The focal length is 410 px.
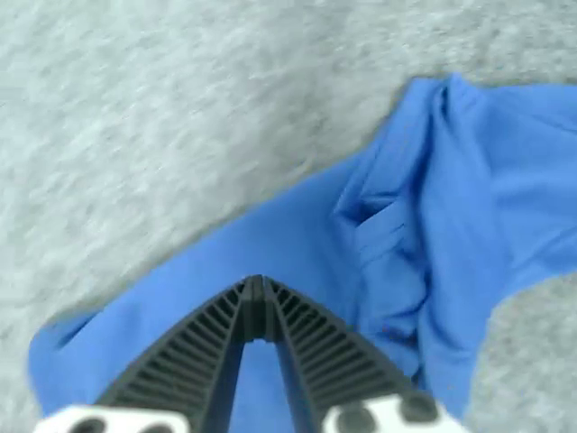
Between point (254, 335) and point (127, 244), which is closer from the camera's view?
point (254, 335)

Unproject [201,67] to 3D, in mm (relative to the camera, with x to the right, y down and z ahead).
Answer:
(-48, -84, 228)

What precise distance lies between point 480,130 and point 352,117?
6.3cm

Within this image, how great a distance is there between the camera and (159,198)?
0.219 m

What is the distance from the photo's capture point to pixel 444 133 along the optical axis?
18.7 centimetres

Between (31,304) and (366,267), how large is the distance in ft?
0.581

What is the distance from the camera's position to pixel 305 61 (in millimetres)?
223

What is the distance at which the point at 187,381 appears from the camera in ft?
0.281

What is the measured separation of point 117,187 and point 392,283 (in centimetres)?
15.2

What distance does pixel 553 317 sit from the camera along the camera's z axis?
197mm

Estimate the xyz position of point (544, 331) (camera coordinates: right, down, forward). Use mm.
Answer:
(124, 55, 197)

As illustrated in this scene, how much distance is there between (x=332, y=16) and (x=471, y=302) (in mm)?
165

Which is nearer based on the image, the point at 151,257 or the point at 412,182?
the point at 412,182

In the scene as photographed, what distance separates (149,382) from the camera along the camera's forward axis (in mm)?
84

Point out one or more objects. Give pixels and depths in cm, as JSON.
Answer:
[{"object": "blue shirt", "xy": [424, 207], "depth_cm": 17.7}]

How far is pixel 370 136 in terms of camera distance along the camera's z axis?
0.707 feet

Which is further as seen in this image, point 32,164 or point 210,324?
point 32,164

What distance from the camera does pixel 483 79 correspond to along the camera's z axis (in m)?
0.214
